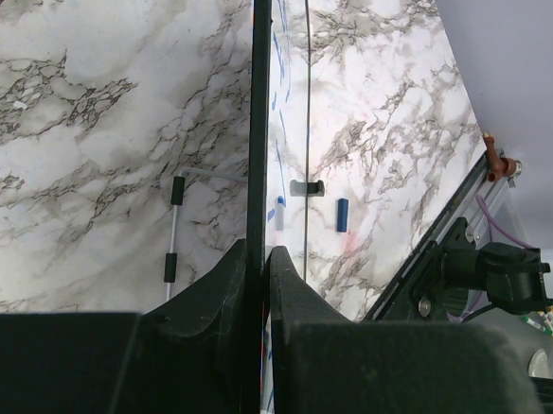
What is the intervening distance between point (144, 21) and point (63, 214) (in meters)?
0.186

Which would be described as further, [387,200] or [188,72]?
[387,200]

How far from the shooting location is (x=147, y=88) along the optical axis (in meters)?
0.331

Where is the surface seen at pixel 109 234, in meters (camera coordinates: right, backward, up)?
(-0.139, -0.306, -0.023)

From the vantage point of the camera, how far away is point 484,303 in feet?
2.212

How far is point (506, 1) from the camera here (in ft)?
1.954

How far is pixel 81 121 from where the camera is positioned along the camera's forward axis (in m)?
0.298

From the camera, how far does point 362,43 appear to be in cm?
51.4

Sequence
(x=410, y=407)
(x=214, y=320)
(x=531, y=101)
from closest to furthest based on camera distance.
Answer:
1. (x=410, y=407)
2. (x=214, y=320)
3. (x=531, y=101)

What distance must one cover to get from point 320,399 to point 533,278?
55.2 centimetres

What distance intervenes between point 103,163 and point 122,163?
0.050 ft

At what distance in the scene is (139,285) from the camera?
319 millimetres

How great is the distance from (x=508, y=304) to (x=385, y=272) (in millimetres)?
158

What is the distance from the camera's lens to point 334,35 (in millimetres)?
482

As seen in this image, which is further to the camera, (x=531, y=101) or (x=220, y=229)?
(x=531, y=101)

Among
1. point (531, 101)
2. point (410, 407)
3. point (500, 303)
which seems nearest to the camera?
point (410, 407)

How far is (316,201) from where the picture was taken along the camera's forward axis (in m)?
0.449

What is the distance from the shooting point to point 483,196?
2.310ft

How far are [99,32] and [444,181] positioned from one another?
1.796 feet

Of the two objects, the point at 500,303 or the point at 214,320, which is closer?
the point at 214,320

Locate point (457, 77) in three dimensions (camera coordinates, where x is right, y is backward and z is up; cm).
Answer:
(32.8, -66.9, 23.4)

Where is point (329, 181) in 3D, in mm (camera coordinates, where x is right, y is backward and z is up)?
(65, -463, 32)

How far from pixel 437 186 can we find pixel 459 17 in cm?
30.6
